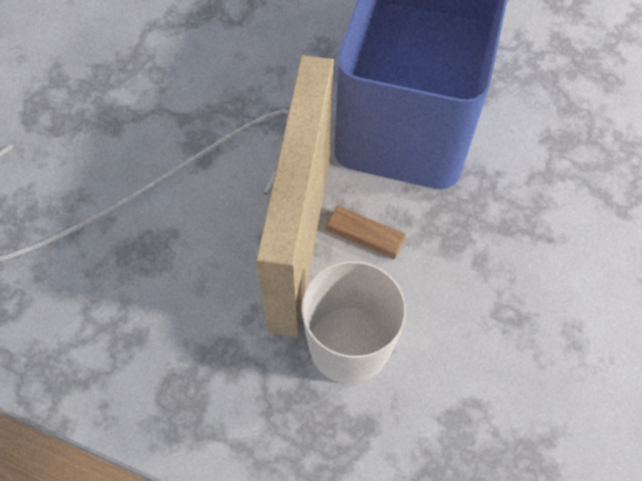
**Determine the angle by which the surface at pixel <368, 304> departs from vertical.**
5 degrees

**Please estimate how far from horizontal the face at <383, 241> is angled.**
1 degree

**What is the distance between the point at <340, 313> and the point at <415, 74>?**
24.1 centimeters

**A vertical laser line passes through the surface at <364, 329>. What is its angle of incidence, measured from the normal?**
0 degrees

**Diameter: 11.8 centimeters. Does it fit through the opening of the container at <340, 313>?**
No

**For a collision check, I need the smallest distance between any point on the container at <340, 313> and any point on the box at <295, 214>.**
0.5 centimeters

